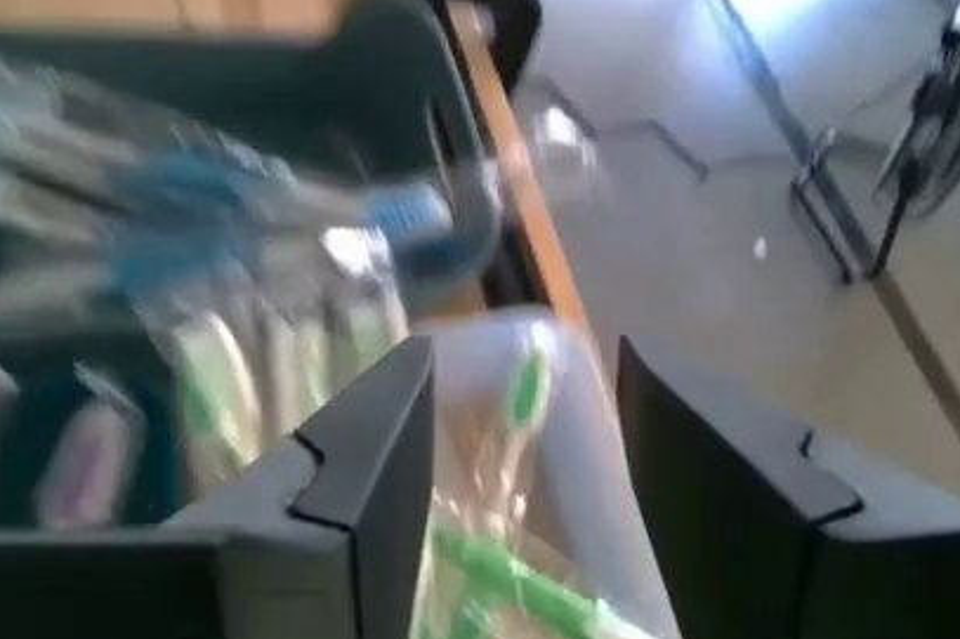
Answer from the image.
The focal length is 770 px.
**Determine how far the end effector tips are from the toothbrush at pixel (574,616). I need it in millimeters. Return JSON.**
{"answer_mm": 132}

